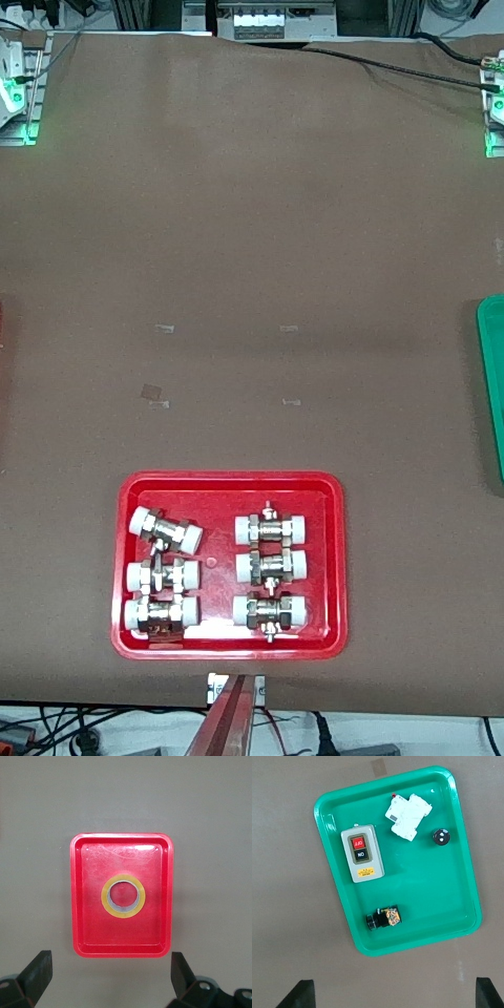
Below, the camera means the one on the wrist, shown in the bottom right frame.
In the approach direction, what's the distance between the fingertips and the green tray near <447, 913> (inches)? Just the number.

16.0

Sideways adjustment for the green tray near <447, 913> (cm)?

7.9 right

